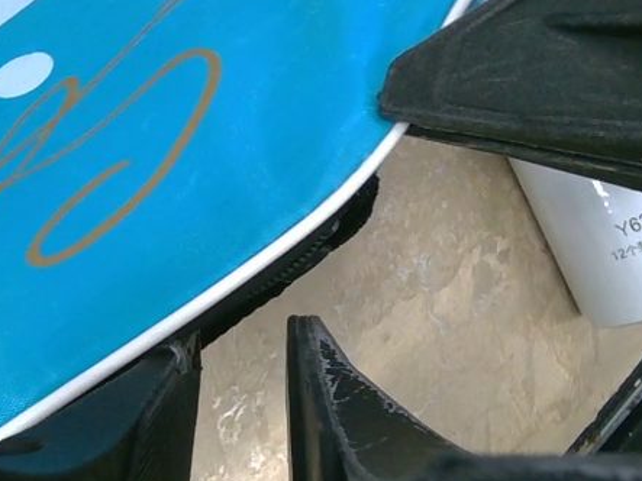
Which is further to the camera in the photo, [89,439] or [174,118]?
[174,118]

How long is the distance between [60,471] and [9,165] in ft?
0.36

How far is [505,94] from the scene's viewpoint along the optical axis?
0.12 metres

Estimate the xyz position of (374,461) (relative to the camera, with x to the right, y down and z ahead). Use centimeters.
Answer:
(0.6, 2.5, 7.1)

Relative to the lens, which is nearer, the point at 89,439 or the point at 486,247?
the point at 89,439

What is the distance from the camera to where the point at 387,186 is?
318 millimetres

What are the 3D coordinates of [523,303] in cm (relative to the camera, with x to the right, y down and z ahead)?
(10.6, 3.3, 33.4)

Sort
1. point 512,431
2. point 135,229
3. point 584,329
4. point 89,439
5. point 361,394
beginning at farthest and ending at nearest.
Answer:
point 584,329 → point 512,431 → point 135,229 → point 361,394 → point 89,439

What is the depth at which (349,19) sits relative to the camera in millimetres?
150

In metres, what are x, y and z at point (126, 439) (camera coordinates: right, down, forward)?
(-0.024, 0.025, 0.077)

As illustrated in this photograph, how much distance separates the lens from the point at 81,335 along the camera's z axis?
0.385 ft

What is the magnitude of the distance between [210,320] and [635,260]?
0.781 feet

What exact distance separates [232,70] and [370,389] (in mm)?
85

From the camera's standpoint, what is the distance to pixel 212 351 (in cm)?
27.1

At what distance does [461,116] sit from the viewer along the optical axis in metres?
0.13

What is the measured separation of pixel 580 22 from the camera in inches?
4.74

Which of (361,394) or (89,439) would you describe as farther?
(361,394)

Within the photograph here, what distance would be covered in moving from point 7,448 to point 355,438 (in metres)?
0.04

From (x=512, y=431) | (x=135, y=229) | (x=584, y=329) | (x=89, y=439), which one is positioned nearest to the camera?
(x=89, y=439)

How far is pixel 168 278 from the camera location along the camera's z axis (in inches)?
4.76

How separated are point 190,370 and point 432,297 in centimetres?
21.4

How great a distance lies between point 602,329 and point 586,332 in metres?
0.01

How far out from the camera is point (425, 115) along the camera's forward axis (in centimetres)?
12.8
